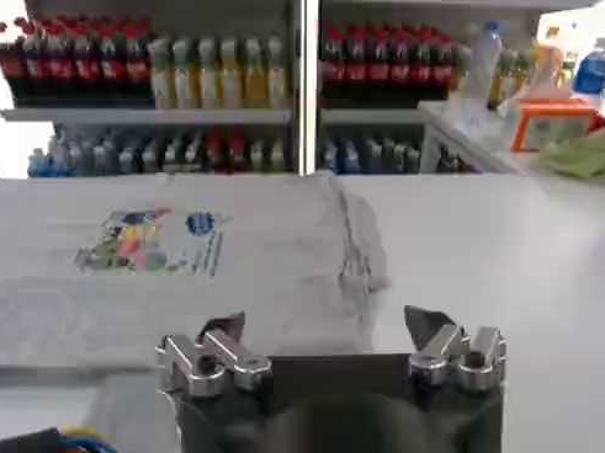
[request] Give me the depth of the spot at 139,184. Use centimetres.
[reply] approx. 61 centimetres
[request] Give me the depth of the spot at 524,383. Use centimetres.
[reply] approx. 30 centimetres
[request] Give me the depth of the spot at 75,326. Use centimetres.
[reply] approx. 35 centimetres
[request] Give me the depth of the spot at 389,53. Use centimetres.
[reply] approx. 129 centimetres
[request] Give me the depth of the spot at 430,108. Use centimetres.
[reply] approx. 112 centimetres
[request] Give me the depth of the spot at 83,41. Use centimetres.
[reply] approx. 123 centimetres
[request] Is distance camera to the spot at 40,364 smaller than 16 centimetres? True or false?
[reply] false
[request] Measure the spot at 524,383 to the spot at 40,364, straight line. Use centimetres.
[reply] approx. 36 centimetres
